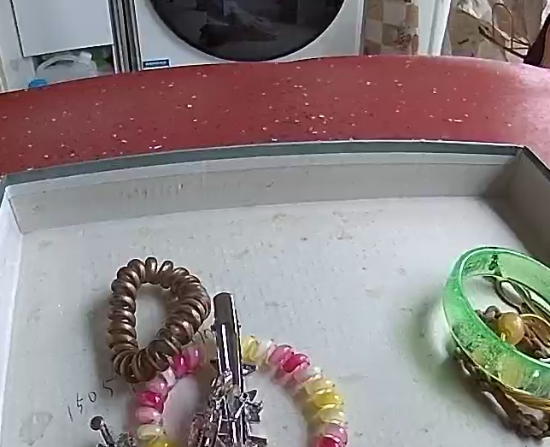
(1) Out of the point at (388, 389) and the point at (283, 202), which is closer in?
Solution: the point at (388, 389)
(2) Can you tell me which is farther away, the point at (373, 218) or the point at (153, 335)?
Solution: the point at (373, 218)
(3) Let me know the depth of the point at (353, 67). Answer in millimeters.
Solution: 453 mm
